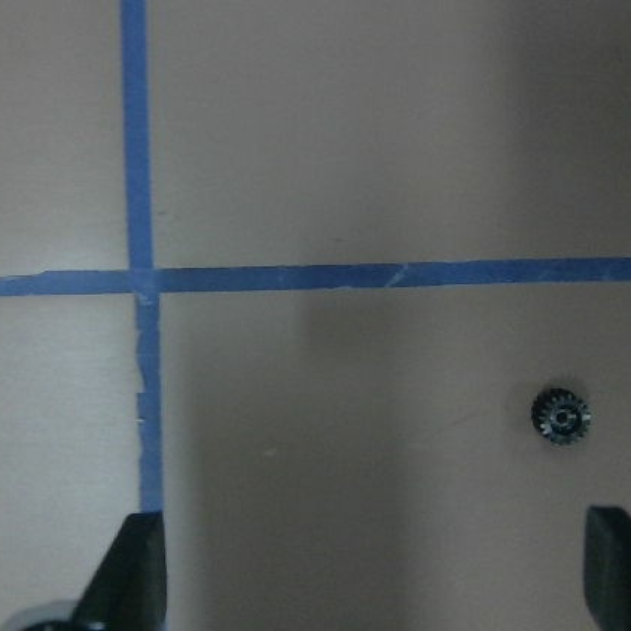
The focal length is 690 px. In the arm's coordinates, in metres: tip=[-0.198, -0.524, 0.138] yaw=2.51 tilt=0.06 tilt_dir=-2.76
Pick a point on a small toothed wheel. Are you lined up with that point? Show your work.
Small toothed wheel: pixel (558, 414)
Where the gripper would land: (339, 393)
Error right in the image ≈ 0.092 m
Error up in the image ≈ -0.011 m
Image right, in the arm's axes = (cos(yaw), sin(yaw)) = (cos(2.51), sin(2.51)) = (-0.807, 0.590)
Image up, in the arm's axes = (-sin(yaw), cos(yaw)) = (-0.590, -0.807)
Move = error right × image right + error up × image up = 0.092 × (-0.807, 0.590) + (-0.011) × (-0.590, -0.807) = (-0.068, 0.063) m
New position = tip + move = (-0.198, -0.524) + (-0.068, 0.063) = (-0.266, -0.461) m
Length of the move = √((-0.068)² + 0.063²) = 0.093 m
Lined up (within 0.02 m)? 0.093 ≥ 0.02, so no
